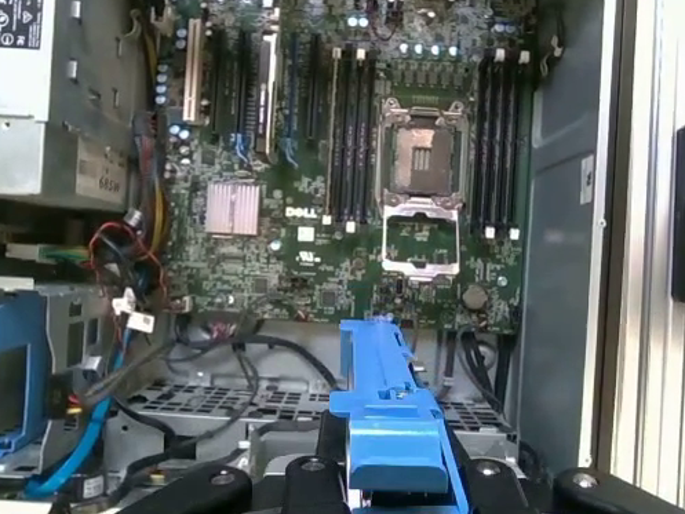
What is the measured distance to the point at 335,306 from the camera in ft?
1.522

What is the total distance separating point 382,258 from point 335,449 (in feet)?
1.153

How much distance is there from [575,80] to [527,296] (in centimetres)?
17.5

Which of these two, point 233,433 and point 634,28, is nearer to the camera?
point 634,28

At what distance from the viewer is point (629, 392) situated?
1.601 ft

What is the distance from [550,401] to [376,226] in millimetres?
193

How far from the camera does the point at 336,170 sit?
46.1 cm

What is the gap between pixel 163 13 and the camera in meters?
0.440

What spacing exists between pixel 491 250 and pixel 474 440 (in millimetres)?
162

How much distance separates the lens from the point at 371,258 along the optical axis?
46.3 cm

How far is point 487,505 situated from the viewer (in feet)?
0.300

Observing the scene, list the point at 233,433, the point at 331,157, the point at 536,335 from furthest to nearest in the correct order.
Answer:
the point at 331,157 → the point at 536,335 → the point at 233,433

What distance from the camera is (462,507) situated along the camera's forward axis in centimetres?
9.5

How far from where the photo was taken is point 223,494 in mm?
94

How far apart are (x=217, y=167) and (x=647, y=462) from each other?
0.468 m

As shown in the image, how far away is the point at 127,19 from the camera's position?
0.418 meters

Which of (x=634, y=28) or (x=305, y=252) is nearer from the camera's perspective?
(x=634, y=28)

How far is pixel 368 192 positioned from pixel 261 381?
0.189 m

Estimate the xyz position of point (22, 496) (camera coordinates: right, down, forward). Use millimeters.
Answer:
(-191, 143, 318)

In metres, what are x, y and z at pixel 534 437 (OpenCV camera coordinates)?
(0.148, 0.140, 0.414)

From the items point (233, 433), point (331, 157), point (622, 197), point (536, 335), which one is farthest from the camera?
point (331, 157)

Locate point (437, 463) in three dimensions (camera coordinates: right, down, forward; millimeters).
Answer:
(17, 37, 97)

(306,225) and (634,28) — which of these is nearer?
(634,28)
